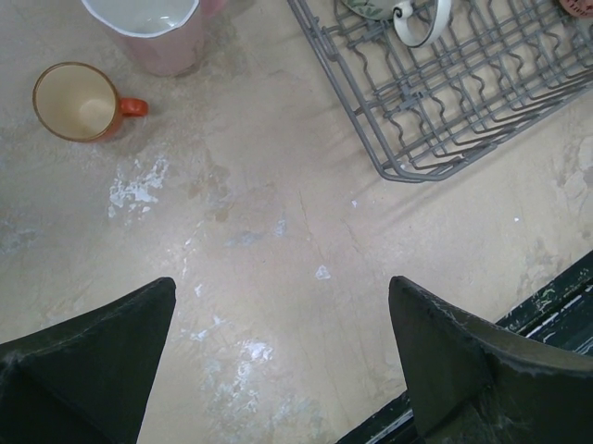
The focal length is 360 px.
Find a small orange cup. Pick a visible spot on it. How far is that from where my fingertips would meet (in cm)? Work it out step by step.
Where the fingertips would meet: pixel (281, 285), depth ≈ 14.8 cm
Small orange cup: pixel (79, 103), depth ≈ 34.1 cm
Forward = object depth - fingertip depth = 34.1 - 14.8 = 19.3 cm
Right of the fingertips ≈ -20.4 cm
Down from the fingertips ≈ -14.2 cm
Straight-line distance = √(forward² + right² + down²) = √(19.3² + (-20.4)² + (-14.2)²) = 31.5 cm
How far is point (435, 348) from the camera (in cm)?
10.0
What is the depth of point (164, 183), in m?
0.364
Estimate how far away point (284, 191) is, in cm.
38.8
